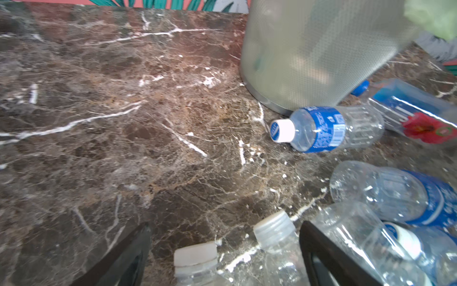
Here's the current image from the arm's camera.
Excluding the object nearer the right edge of the view, which one remains, the pale ribbed bottle cap @ x=276, y=227 or the Pocari bottle @ x=407, y=197?
=> the pale ribbed bottle cap
If the Pocari bottle @ x=407, y=197 is dragged toward the white-capped bottle @ x=284, y=271, which side of the Pocari bottle @ x=407, y=197 trails, right or left?
=> right
If objects in the photo were listed from top to bottom, which of the white-capped bottle @ x=284, y=271 or the Pocari bottle @ x=407, y=197 would come later?
=> the white-capped bottle
Measuring in pixels up from the bottom edge of the photo, is the Pocari bottle @ x=407, y=197 at a greater height than the white-capped bottle @ x=284, y=271?
=> yes
